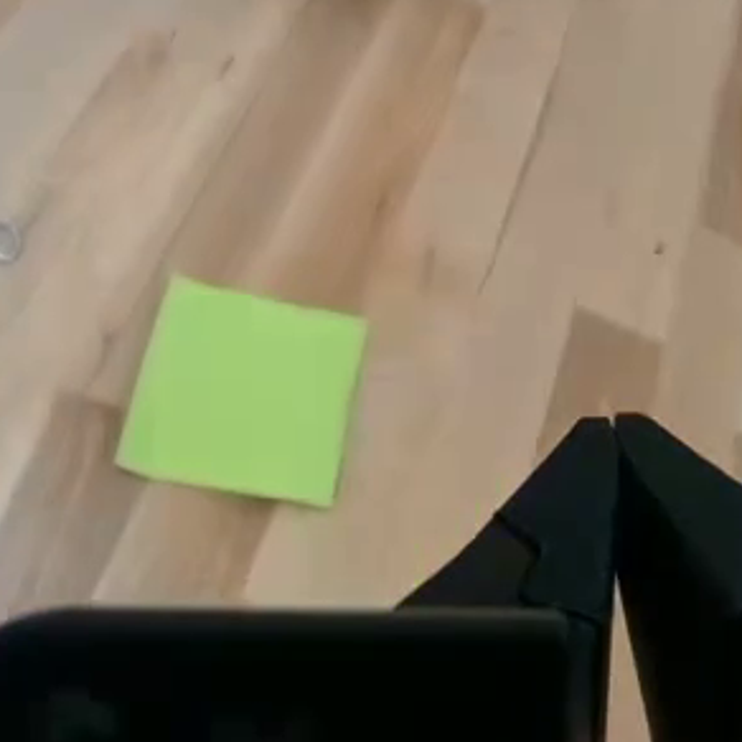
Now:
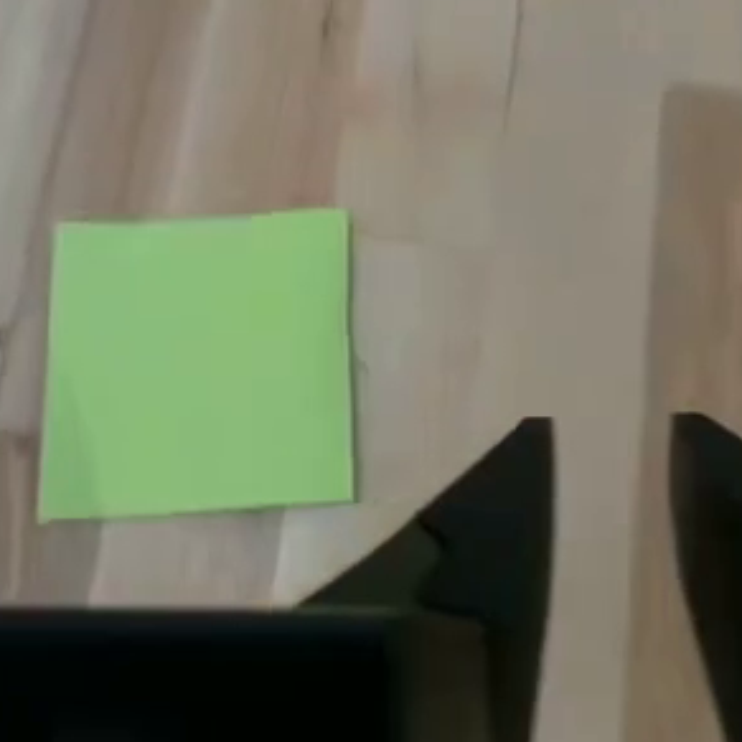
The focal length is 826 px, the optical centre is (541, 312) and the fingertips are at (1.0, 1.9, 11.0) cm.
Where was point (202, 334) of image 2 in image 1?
[254, 373]
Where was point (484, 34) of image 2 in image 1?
[474, 243]
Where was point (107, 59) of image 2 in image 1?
[233, 181]
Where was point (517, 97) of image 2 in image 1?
[487, 287]
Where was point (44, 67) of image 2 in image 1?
[189, 171]
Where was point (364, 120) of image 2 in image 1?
[390, 272]
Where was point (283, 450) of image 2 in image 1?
[289, 459]
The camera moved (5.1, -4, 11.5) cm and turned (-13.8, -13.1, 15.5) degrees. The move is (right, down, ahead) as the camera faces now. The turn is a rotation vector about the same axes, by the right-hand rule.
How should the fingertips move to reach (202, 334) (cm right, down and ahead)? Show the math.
Match in image 1: (254, 373)
Lens distortion: small
With the camera's turn undone = (254, 373) rotated by (13.8, 13.1, -15.5) degrees = (450, 223)
Disparity in x = 450 − 202 = 248 px
Pixels from centre = 450 − 541 = -91 px
Depth = (focal length × move right − pixels from centre × move ahead) / disparity = (826 × 5.1 − (-91) × 11.5) / 248 = (4212.6 − (-1046.5)) / 248 = 5259.1 / 248 = 21.2 cm
Right of the camera = (x − centre x) × depth / focal length = (202 − 541) × 21.2 / 826 = -8.7 cm
Down from the camera = (y − centre y) × depth / focal length = (334 − 312) × 21.2 / 826 = 0.6 cm
Offset = (right, down, depth) − fingertips = (-8.7, 0.6, 21.2) − (1.0, 1.9, 11.0) = (-9.7, -1.3, 10.2) cm
If I closed now, would that point be between the fingertips? no
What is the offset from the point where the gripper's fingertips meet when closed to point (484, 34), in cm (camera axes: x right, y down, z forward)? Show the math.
Match in image 1: (474, 243)
Lens distortion: small
With the camera's turn undone = (474, 243) rotated by (13.8, 13.1, -15.5) degrees = (619, 31)
Disparity in x = 619 − 484 = 135 px
Pixels from centre = 619 − 541 = 78 px
Depth = (focal length × move right − pixels from centre × move ahead) / disparity = (826 × 5.1 − 78 × 11.5) / 135 = (4212.6 − 897) / 135 = 3315.6 / 135 = 24.6 cm
Right of the camera = (x − centre x) × depth / focal length = (484 − 541) × 24.6 / 826 = -1.7 cm
Down from the camera = (y − centre y) × depth / focal length = (34 − 312) × 24.6 / 826 = -8.3 cm
Offset = (right, down, depth) − fingertips = (-1.7, -8.3, 24.6) − (1.0, 1.9, 11.0) = (-2.7, -10.2, 13.6) cm
If I closed now, would that point be between the fingertips? no
